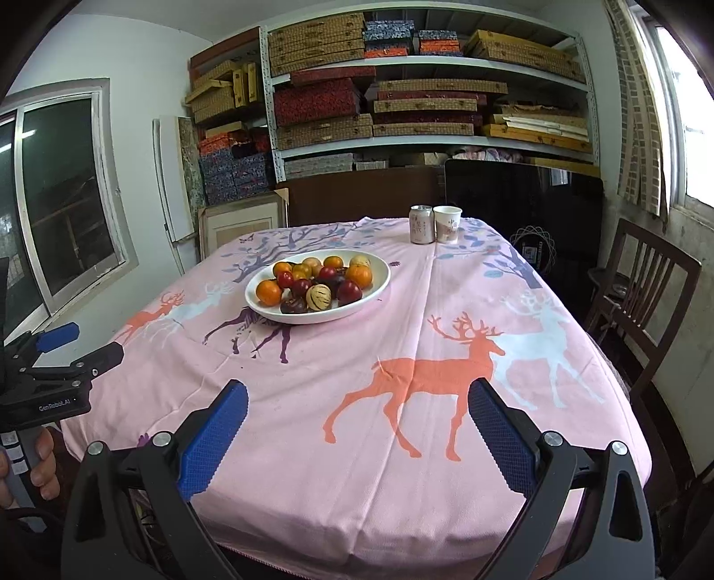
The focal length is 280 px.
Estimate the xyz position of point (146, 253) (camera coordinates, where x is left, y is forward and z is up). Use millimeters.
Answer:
(1208, 1202, 288)

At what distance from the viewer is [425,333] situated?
36.0 centimetres

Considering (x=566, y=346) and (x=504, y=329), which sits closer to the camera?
(x=566, y=346)

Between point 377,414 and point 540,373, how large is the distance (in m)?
0.19

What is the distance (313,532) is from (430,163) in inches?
60.67

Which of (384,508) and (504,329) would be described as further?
(504,329)

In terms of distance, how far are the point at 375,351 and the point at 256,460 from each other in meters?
0.19

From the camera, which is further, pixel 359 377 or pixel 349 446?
pixel 359 377

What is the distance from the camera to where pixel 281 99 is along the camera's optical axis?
1102 mm

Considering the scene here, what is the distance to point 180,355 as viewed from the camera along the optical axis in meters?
0.36

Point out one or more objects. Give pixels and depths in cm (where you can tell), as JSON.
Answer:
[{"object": "plate", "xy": [379, 272]}, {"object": "paper cup", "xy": [447, 224], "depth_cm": 62.1}, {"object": "wooden chair", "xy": [643, 290]}, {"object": "drink can", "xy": [421, 224], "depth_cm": 64.3}]

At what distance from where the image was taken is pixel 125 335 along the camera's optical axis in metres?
0.41

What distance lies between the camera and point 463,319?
0.38 metres

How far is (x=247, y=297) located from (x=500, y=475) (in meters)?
0.42

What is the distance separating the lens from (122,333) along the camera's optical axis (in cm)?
41.7

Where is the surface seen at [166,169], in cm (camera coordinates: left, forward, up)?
(116.7, 121.7, 81.7)

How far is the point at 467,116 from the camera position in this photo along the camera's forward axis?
113.6 centimetres

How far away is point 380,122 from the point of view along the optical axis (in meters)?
1.22
